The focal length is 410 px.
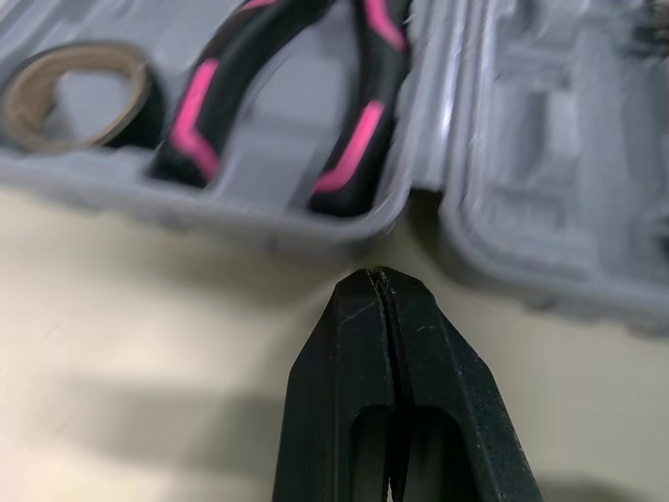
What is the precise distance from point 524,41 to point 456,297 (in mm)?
89

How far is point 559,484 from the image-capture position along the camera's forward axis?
0.087m

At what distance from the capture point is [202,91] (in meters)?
0.105

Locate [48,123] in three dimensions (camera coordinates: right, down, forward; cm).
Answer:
(-8.1, -3.6, 11.5)

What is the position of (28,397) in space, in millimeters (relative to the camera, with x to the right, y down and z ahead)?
(-72, 34, 95)

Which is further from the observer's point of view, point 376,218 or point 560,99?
point 560,99

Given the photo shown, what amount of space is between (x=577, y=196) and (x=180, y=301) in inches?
4.26

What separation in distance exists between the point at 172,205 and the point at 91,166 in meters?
0.025

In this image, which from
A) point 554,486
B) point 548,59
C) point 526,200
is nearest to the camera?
point 554,486

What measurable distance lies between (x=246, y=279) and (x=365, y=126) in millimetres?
49

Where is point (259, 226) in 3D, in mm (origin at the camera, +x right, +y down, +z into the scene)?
(-17, -6, 91)

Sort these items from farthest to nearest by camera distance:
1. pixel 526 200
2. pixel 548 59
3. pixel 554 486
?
1. pixel 548 59
2. pixel 526 200
3. pixel 554 486

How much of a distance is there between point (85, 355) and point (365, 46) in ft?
0.365

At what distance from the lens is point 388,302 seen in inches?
3.15

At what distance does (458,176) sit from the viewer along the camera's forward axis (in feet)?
0.303

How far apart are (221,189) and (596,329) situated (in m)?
0.101

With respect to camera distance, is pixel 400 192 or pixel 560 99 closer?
pixel 400 192

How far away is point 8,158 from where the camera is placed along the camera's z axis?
100 mm

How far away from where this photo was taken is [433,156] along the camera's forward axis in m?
0.097

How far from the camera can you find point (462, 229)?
3.40 inches

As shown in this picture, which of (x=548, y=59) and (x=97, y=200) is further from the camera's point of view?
(x=548, y=59)

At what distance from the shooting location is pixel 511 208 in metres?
0.105

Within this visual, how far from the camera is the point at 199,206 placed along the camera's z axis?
93 mm
